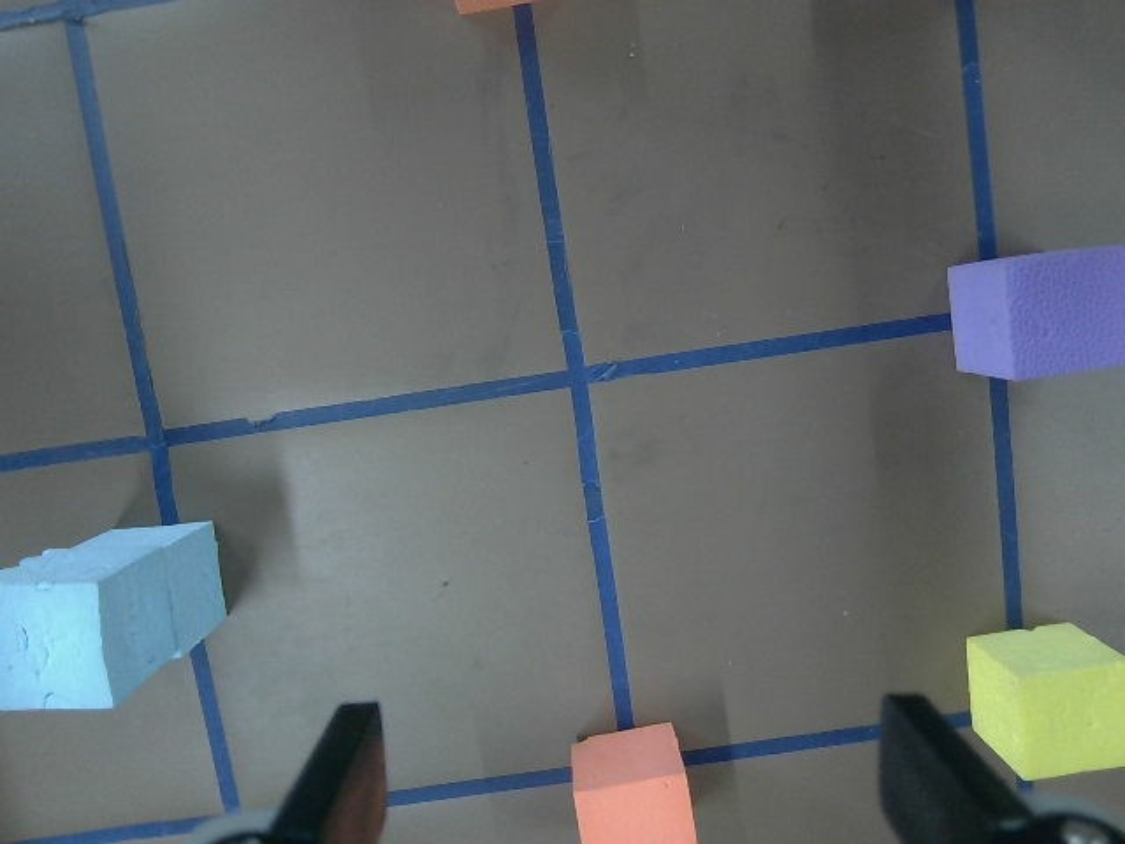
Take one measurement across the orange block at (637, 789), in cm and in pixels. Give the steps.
Real size: about 6.0 cm
Endpoints: (574, 800), (685, 782)
Apparent size = sqrt((685 - 574)^2 + (800 - 782)^2) = 112 px
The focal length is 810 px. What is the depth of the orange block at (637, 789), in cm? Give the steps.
Depth = focal length * real size / apparent size = 810 * 6.0 / 112 = 43.4 cm
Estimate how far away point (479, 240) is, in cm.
45.4
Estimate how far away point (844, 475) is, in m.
0.472
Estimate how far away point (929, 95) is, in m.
0.444
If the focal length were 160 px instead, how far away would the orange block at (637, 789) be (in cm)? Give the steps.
Depth = focal length * real size / apparent size = 160 * 6.0 / 112 = 8.6 cm
